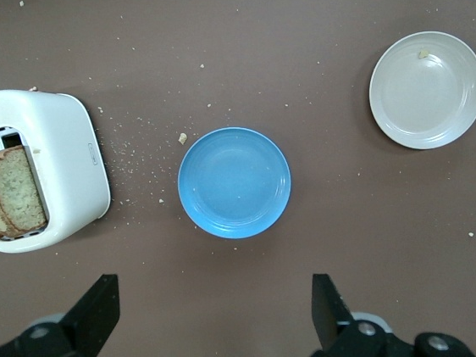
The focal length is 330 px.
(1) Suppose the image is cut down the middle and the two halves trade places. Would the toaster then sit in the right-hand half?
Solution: yes
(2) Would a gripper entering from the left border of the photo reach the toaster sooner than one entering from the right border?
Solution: yes
